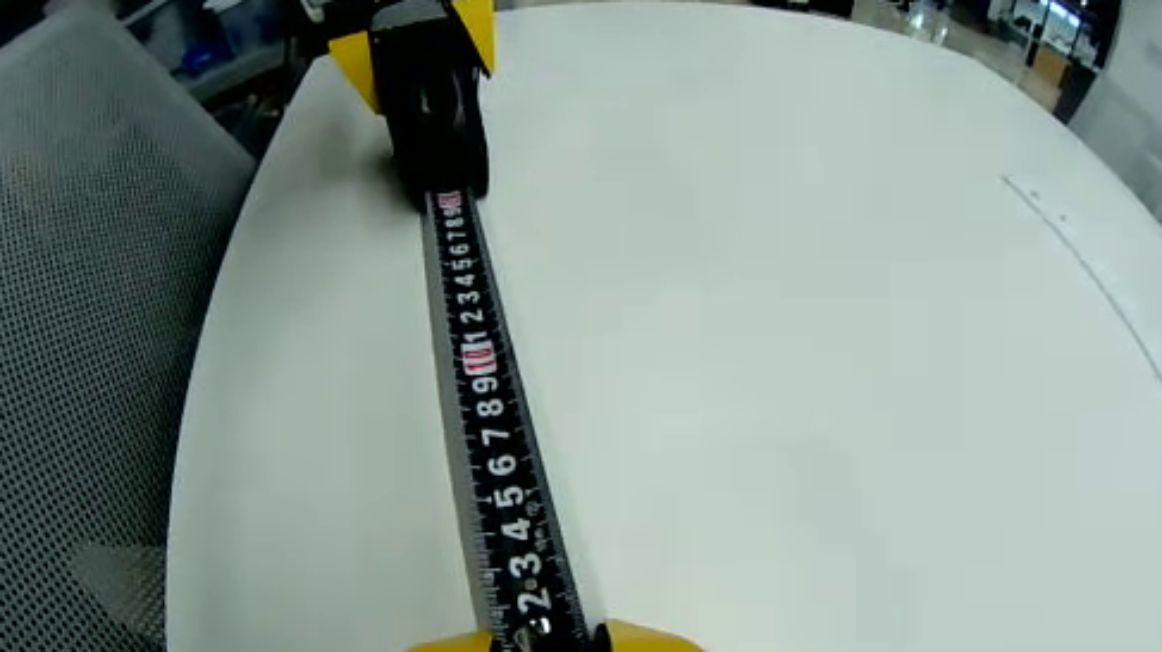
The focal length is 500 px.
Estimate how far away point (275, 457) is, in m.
0.16
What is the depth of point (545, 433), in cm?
16.1
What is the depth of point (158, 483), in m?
0.17
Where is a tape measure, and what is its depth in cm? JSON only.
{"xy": [523, 571], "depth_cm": 12.3}
